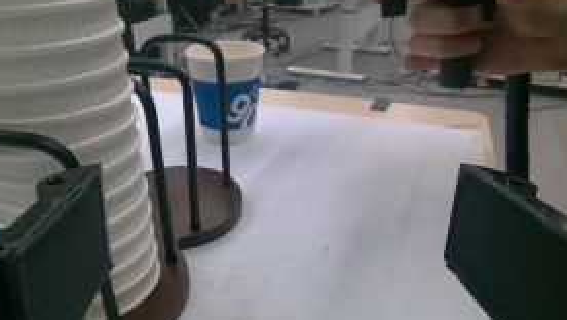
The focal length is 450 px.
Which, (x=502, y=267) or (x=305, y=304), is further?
(x=305, y=304)

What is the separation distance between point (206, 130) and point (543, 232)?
0.417 metres

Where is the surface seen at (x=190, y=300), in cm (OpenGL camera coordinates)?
(-5.8, -8.7, -26.6)

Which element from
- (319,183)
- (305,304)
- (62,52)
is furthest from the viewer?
(319,183)

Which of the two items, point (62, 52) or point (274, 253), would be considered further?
point (274, 253)

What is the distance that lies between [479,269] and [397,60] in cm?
331.3

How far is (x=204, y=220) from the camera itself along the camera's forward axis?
0.324m

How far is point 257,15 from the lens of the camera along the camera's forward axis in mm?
3901

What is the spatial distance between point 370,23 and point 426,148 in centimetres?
282.1

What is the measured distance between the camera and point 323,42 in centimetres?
350.3

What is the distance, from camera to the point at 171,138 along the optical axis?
0.480 metres

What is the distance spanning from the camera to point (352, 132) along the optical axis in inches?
19.94

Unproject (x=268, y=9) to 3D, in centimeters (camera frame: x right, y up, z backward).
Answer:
(-12.2, 109.4, -330.6)

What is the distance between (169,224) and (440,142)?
1.074 feet

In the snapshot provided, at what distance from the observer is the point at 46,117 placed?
17.6 cm

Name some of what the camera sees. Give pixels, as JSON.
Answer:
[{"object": "single cup", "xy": [233, 89]}]

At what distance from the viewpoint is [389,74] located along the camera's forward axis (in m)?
2.945

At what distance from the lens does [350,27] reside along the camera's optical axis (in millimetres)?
2775
